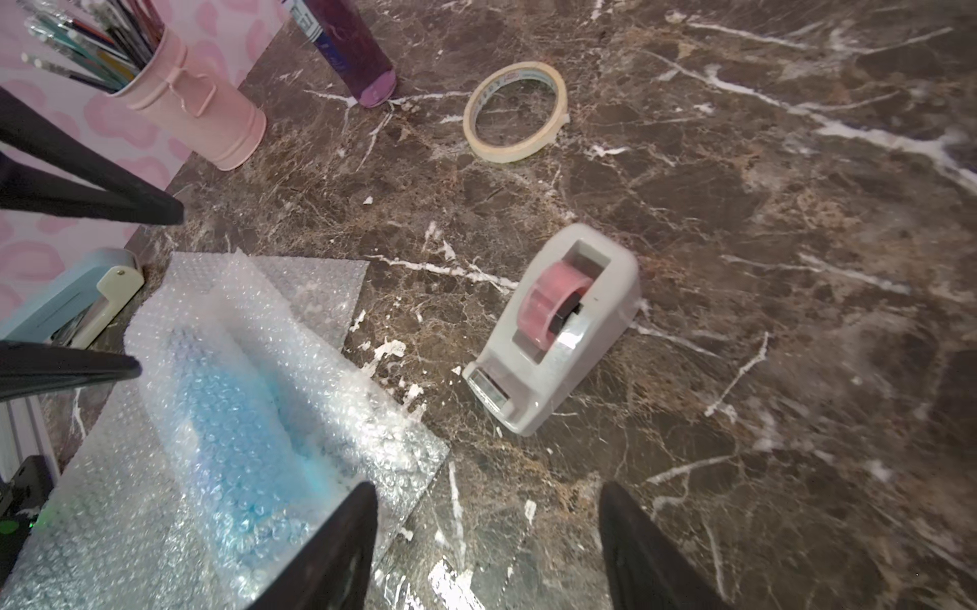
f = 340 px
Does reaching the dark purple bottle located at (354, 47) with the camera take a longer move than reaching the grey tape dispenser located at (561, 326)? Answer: Yes
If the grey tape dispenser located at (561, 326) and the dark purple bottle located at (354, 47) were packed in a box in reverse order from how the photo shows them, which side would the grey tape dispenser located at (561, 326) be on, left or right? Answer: Left
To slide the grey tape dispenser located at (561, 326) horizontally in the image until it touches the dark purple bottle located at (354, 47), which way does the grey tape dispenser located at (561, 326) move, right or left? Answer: Left
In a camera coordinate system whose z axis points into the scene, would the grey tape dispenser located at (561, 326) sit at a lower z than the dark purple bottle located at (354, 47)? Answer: Yes
